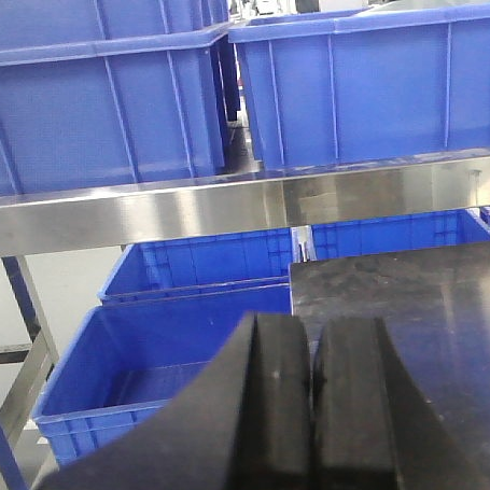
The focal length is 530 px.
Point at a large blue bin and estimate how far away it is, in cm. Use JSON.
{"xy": [124, 110], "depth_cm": 61.1}
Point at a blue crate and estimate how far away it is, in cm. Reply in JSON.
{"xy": [347, 86], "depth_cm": 62.3}
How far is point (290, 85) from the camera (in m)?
0.62
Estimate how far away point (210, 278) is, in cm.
151.2
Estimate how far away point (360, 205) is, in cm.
61.4
